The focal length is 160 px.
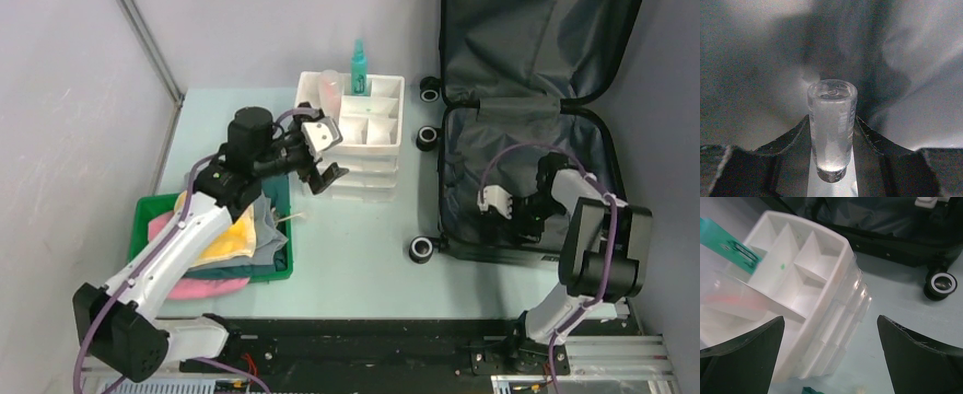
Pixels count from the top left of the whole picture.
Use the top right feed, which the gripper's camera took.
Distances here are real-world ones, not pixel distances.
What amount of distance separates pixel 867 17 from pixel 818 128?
0.078m

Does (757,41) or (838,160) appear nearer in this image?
(757,41)

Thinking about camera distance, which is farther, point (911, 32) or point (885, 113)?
point (885, 113)

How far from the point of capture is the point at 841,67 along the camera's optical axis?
112 mm

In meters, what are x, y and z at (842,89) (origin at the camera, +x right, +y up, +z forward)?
(0.006, 0.007, 0.111)

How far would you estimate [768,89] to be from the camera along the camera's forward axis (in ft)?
0.390

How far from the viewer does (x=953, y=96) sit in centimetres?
11.6

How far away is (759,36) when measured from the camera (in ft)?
0.326

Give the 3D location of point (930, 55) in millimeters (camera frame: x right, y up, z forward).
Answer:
(61, 27, 100)

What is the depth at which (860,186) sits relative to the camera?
0.305ft

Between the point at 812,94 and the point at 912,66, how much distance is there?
6.8 cm

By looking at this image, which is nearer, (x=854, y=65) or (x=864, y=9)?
(x=864, y=9)

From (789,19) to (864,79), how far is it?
0.062 metres

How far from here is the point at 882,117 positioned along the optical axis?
0.422 feet

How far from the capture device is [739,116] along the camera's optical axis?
5.25 inches

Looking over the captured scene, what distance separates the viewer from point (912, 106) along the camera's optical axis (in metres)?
0.121

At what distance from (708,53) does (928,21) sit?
140 mm

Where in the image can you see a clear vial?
[831,107]
